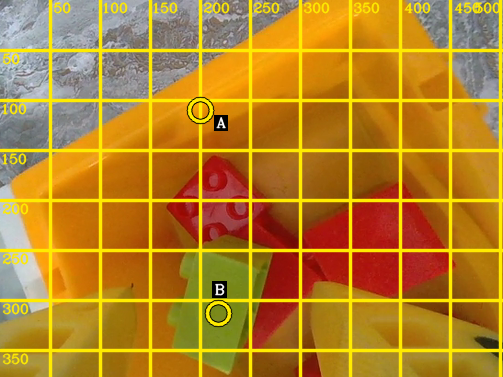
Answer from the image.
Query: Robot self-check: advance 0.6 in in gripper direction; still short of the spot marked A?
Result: Yes
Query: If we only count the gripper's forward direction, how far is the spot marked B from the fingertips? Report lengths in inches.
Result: About 0.2 in
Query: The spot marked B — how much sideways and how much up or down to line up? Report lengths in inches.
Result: Left 0.0 in / down 0.4 in
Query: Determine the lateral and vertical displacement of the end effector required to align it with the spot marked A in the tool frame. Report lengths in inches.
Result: Left 0.2 in / up 1.7 in
